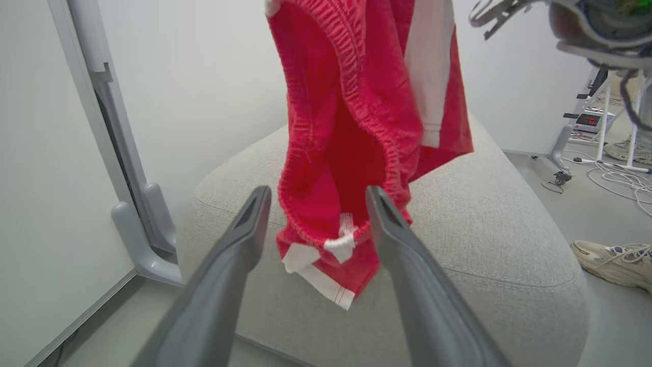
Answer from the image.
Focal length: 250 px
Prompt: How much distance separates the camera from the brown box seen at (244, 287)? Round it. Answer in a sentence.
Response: I can't find the brown box in this picture.

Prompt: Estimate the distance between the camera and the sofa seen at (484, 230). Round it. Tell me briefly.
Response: Around 28cm.

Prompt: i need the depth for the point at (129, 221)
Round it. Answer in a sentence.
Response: That's 52cm.

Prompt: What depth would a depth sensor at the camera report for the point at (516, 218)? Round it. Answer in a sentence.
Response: The camera is 30cm from the point at (516, 218).

